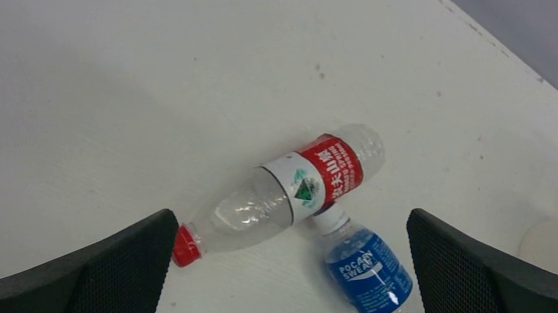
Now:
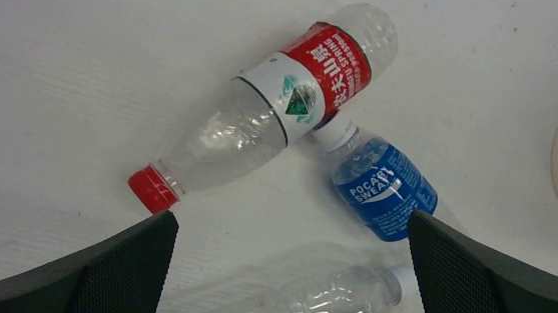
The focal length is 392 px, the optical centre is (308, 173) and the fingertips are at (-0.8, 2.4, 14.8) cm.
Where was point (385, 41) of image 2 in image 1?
[375, 153]
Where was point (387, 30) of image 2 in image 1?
[377, 145]
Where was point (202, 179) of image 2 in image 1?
[221, 242]
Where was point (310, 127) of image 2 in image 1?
[311, 212]
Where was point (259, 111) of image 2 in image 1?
[274, 193]
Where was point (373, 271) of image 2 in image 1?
out of view
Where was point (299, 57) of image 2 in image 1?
[308, 157]
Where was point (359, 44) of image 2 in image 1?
[355, 152]
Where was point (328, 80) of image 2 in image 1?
[329, 176]
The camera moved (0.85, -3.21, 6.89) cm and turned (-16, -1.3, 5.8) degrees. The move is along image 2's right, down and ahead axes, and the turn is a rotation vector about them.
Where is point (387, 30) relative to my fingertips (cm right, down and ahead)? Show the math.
Match in image 1: (377, 145)
Lens distortion: small
Without the rotation = (377, 145) rotated by (16, 1.3, -5.8) degrees = (382, 21)
Parallax in y = 21 − 30 = -9 px, too small to triangulate
Depth by eye ≈ 30.1 cm
Right of the camera = (x − centre x) × depth / focal length = (387 − 308) × 30.1 / 392 = 6.1 cm
Down from the camera = (y − centre y) × depth / focal length = (30 − 173) × 30.1 / 392 = -11.0 cm
Offset = (right, down, depth) − fingertips = (6.1, -11.0, 30.1) − (-0.8, 2.4, 14.8) = (6.9, -13.4, 15.3) cm
Between the fingers? no
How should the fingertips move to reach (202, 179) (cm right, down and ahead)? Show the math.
Match in image 1: (221, 242)
Lens distortion: small
Without the rotation = (221, 242) rotated by (16, 1.3, -5.8) degrees = (233, 140)
Parallax in y = 140 − 179 = -39 px
Pixels from centre = 140 − 173 = -33 px
Depth = (focal length × move down − pixels from centre × move ahead) / parallax = (392 × (-3.21) − (-33) × 6.89) / (-39) = (-1258.32 − (-227.37)) / (-39) = -1030.95 / (-39) = 26.4 cm
Right of the camera = (x − centre x) × depth / focal length = (202 − 308) × 26.4 / 392 = -7.1 cm
Down from the camera = (y − centre y) × depth / focal length = (179 − 173) × 26.4 / 392 = 0.4 cm
Offset = (right, down, depth) − fingertips = (-7.1, 0.4, 26.4) − (-0.8, 2.4, 14.8) = (-6.3, -2.0, 11.6) cm
Between the fingers? no
